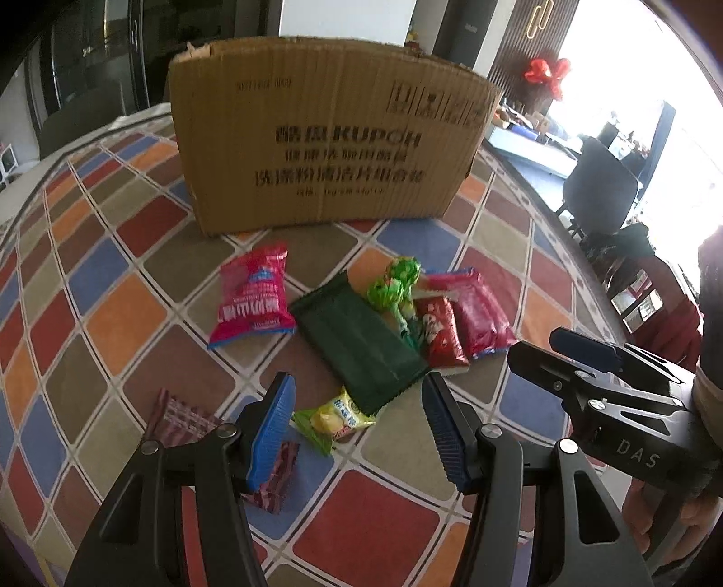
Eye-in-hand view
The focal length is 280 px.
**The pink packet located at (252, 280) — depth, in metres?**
0.162 metres.

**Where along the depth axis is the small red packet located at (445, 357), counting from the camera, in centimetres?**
17.1 centimetres.

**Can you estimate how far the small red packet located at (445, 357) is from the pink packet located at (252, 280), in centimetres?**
13.1 centimetres.

